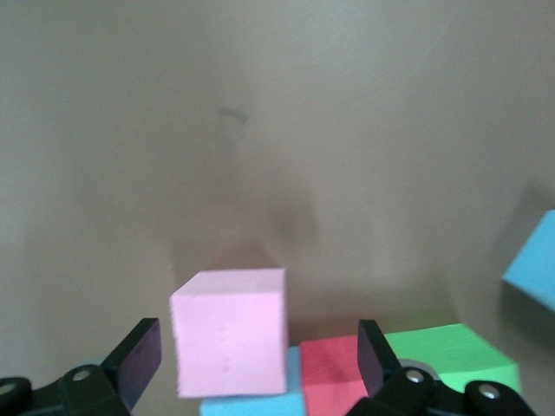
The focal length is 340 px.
Query: Does 50 millimeters of forward motion overshoot the pink block at (228,312), in terms of where the gripper's fingertips end up?
Result: yes
Query: Which direction on screen, down or up, brings the light-blue block at (288,403) to the pink block at (228,312)?
Result: up
Query: In this image, should the gripper shift left or right to narrow the gap between itself and the pink block at (228,312)?
Result: left
Query: To back off from the light-blue block at (288,403), should the gripper slide right or left?
Result: left
